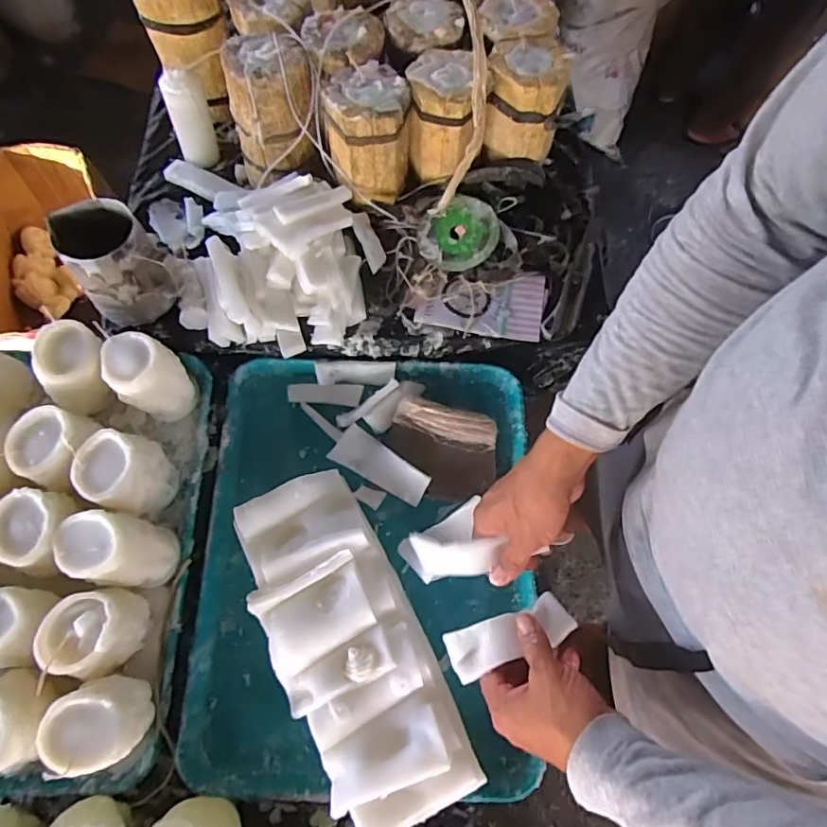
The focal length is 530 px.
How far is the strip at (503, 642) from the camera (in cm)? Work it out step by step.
Endpoints: (450, 665), (570, 614)
Physical span ≈ 11.4 cm
Span in the image = √((570 - 450)² + (665 - 614)²) = 130 px
Depth = focal length × physical span / span in the image = 530 × 11.4 / 130 = 46.5 cm
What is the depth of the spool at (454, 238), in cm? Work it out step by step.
Endpoints: (428, 260), (493, 208)
Physical span ≈ 9.9 cm
Span in the image = √((493 - 428)² + (260 - 208)²) = 83 px
Depth = focal length × physical span / span in the image = 530 × 9.9 / 83 = 63.2 cm
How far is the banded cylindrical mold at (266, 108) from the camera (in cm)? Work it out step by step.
Endpoints: (260, 35), (286, 173)
Physical span ≈ 16.5 cm
Span in the image = √((286 - 260)² + (173 - 35)²) = 140 px
Depth = focal length × physical span / span in the image = 530 × 16.5 / 140 = 62.5 cm
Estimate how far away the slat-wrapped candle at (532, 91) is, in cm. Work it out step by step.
Endpoints: (532, 38), (525, 159)
Physical span ≈ 14.5 cm
Span in the image = √((532 - 525)² + (159 - 38)²) = 121 px
Depth = focal length × physical span / span in the image = 530 × 14.5 / 121 = 63.5 cm
